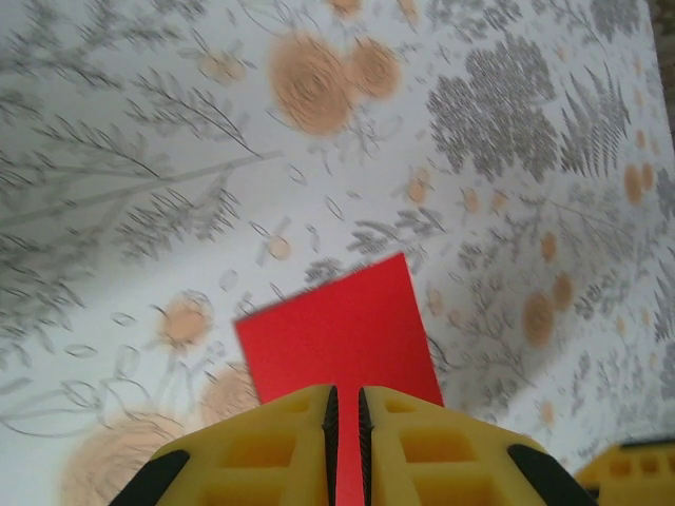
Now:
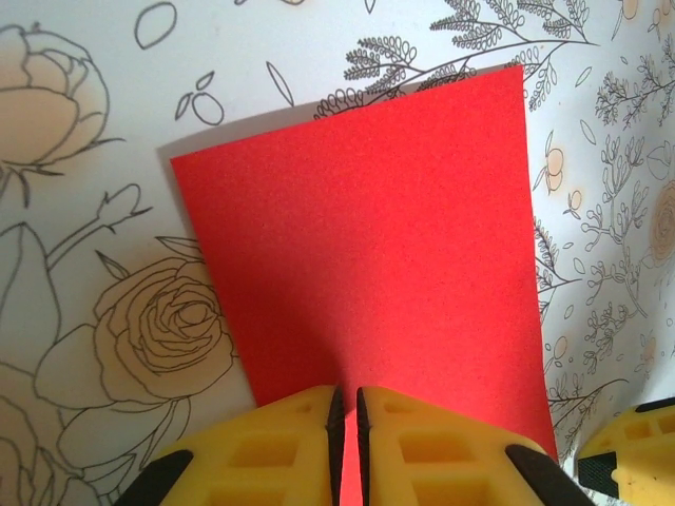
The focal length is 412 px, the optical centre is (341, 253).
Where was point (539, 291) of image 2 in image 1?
[437, 376]
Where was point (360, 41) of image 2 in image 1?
[311, 264]
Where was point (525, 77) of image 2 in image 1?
[407, 259]
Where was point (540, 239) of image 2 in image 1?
[432, 344]
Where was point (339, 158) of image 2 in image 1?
[305, 319]
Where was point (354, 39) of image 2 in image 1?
[309, 265]
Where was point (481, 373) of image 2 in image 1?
hidden
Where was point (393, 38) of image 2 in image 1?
[328, 258]
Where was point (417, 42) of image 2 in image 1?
[340, 257]
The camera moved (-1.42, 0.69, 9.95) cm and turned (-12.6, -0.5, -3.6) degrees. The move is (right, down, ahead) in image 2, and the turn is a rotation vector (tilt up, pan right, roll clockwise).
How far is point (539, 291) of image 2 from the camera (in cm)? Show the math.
In image 1: (437, 376)
Lens distortion: small
Corrected for the turn = (437, 376) rotated by (12.6, 0.5, 3.6) degrees = (432, 288)
Parallax in x = 432 - 539 = -107 px
Pixels from centre = 432 - 341 = 91 px
Depth = (focal length * move right - pixels from centre * move ahead) / parallax = (412 * (-1.42) - 91 * 9.95) / (-107) = (-585.04 - 905.45) / (-107) = -1490.49 / (-107) = 13.9 cm
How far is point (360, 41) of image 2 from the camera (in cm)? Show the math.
In image 1: (311, 264)
Lens distortion: small
Corrected for the turn = (311, 264) rotated by (12.6, 0.5, 3.6) degrees = (316, 171)
Parallax in y = 171 - 41 = 130 px
Pixels from centre = 171 - 253 = -82 px
Depth = (focal length * move down - pixels from centre * move ahead) / parallax = (412 * 0.69 - (-82) * 9.95) / 130 = (284.28 - (-815.9)) / 130 = 1100.18 / 130 = 8.5 cm
